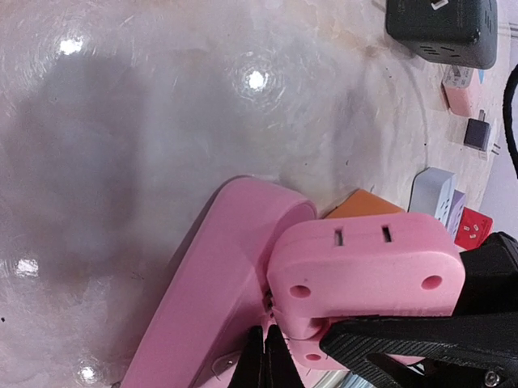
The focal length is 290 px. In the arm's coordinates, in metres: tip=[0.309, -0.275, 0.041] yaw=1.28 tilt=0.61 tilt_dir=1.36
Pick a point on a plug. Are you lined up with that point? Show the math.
Plug: pixel (363, 263)
Going straight down, the gripper lands at: (213, 280)
Error right in the image ≈ 0.014 m
Error up in the image ≈ 0.042 m
Image right, in the arm's axes = (cos(yaw), sin(yaw)) = (cos(1.28), sin(1.28)) = (0.287, 0.958)
Image up, in the arm's axes = (-sin(yaw), cos(yaw)) = (-0.958, 0.287)
Move = error right · image right + error up · image up = 0.014 · (0.287, 0.958) + 0.042 · (-0.958, 0.287) = (-0.036, 0.025) m
Goal = tip + move = (0.309, -0.275) + (-0.036, 0.025) = (0.273, -0.250) m
Length of the move = √((-0.036)² + 0.025²) = 0.044 m
Lined up (within 0.02 m)? 0.044 ≥ 0.02, so no
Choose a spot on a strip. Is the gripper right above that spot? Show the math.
Strip: pixel (215, 283)
Going straight down, the gripper lands at: (213, 280)
Error right in the image ≈ -0.011 m
Error up in the image ≈ 0.025 m
Image right, in the arm's axes = (cos(yaw), sin(yaw)) = (cos(1.28), sin(1.28)) = (0.287, 0.958)
Image up, in the arm's axes = (-sin(yaw), cos(yaw)) = (-0.958, 0.287)
Move = error right · image right + error up · image up = -0.011 · (0.287, 0.958) + 0.025 · (-0.958, 0.287) = (-0.027, -0.003) m
Goal = tip + move = (0.309, -0.275) + (-0.027, -0.003) = (0.282, -0.278) m
Length of the move = √((-0.027)² + (-0.003)²) = 0.027 m
Lined up (within 0.02 m)? 0.027 ≥ 0.02, so no
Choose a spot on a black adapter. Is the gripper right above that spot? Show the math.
Black adapter: pixel (442, 28)
Going straight down, the gripper lands at: (213, 280)
Error right in the image ≈ 0.114 m
Error up in the image ≈ 0.117 m
Image right, in the arm's axes = (cos(yaw), sin(yaw)) = (cos(1.28), sin(1.28)) = (0.287, 0.958)
Image up, in the arm's axes = (-sin(yaw), cos(yaw)) = (-0.958, 0.287)
Move = error right · image right + error up · image up = 0.114 · (0.287, 0.958) + 0.117 · (-0.958, 0.287) = (-0.079, 0.143) m
Goal = tip + move = (0.309, -0.275) + (-0.079, 0.143) = (0.230, -0.132) m
Length of the move = √((-0.079)² + 0.143²) = 0.163 m
Lined up (within 0.02 m)? 0.163 ≥ 0.02, so no
